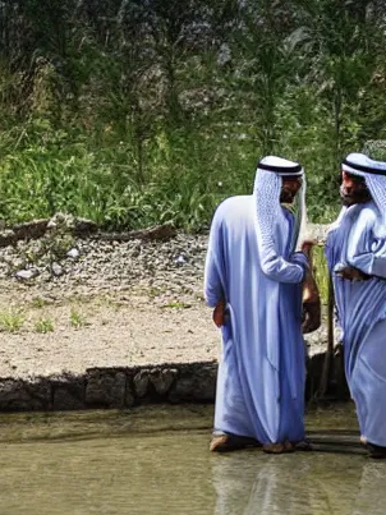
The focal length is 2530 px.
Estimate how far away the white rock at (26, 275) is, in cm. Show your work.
Opposite edges: (15, 275), (38, 273)
Physical size ≈ 16.6 cm
Apparent size = √((38 - 15)² + (275 - 273)²) = 23 px
Distance from the camera = focal length × physical size / apparent size = 2530 × 16.6 / 23 = 1826.0 cm
